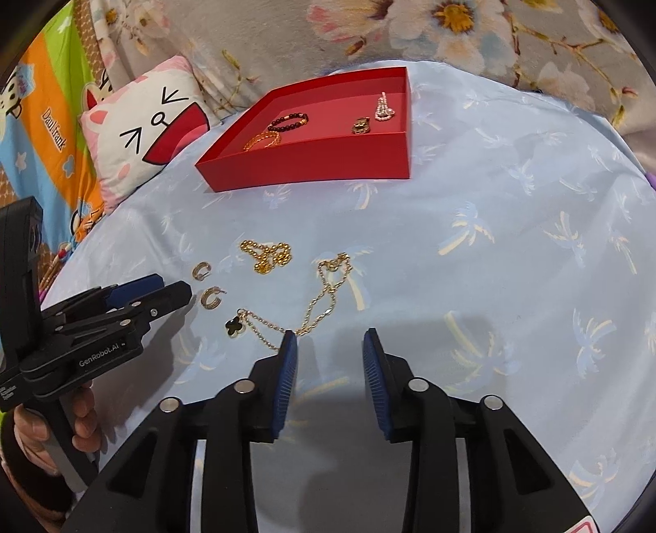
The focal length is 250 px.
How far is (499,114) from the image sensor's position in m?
0.227

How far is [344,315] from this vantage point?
14.4cm

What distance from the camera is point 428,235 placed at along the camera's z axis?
0.545 ft

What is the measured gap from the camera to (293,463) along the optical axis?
0.097 m

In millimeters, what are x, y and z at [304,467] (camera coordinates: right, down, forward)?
(-12, 91, 95)

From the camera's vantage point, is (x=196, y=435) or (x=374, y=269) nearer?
(x=196, y=435)

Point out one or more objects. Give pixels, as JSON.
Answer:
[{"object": "thin necklace", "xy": [324, 295]}]

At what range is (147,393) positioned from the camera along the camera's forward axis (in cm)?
13.5

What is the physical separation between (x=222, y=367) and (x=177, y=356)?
0.142 feet

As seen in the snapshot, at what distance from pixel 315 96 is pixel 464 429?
1.558 ft

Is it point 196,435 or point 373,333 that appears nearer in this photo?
point 196,435

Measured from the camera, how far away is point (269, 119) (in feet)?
1.225

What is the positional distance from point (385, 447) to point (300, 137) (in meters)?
0.352

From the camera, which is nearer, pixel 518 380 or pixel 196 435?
pixel 196 435

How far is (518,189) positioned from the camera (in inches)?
6.67

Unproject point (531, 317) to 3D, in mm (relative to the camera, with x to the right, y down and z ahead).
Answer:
(115, 24, 110)

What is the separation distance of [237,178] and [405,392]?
0.894 ft

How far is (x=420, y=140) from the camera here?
0.807 feet
